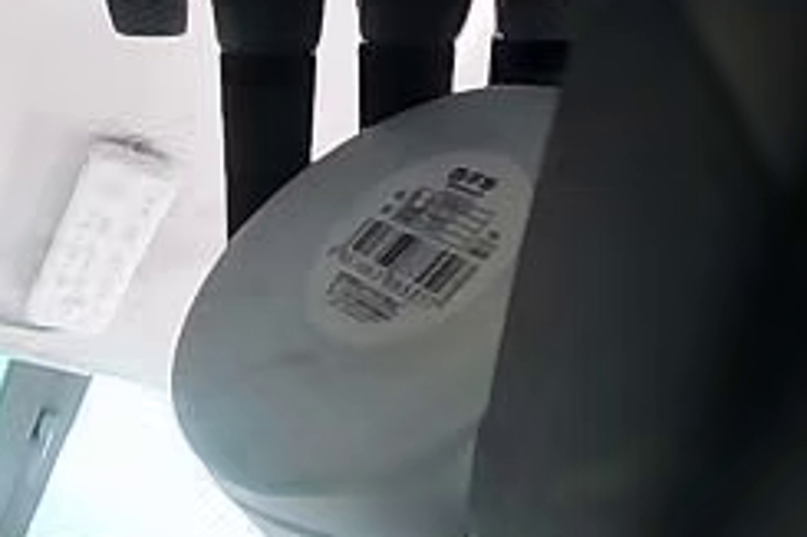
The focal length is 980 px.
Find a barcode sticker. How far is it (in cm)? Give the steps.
Pixel: (439, 228)
Edge pixels: (321, 328), (519, 165)
Size in the image = sqrt((519 - 321)^2 + (328 - 165)^2) = 256 px
Physical size ≈ 3.2 cm
Distance = focal length * physical size / size in the image = 980 * 3.2 / 256 = 12.2 cm
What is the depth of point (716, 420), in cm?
5.0
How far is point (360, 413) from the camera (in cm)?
10.7
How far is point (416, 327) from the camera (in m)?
0.111
